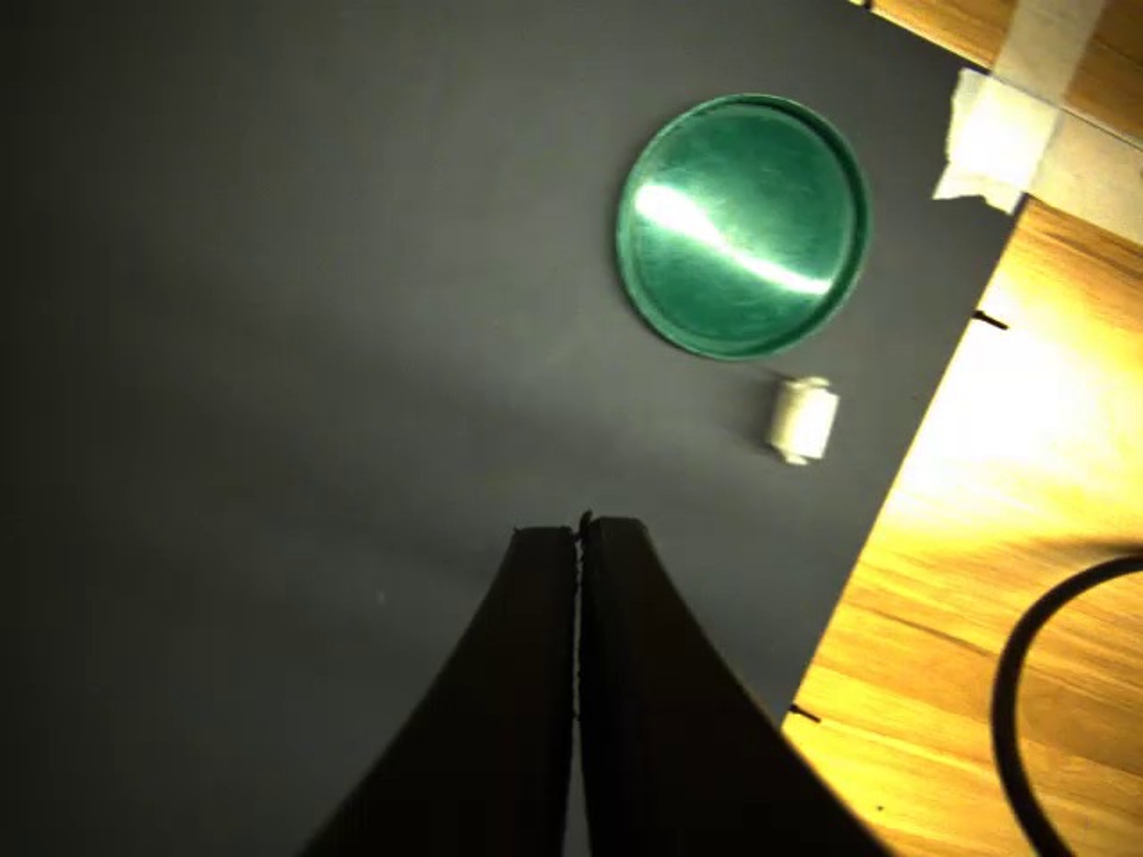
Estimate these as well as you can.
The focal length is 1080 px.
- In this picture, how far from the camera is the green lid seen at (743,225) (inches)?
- roughly 12.8 in
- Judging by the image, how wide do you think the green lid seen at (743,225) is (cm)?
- roughly 7.6 cm
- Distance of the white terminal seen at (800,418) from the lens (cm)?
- roughly 32.6 cm
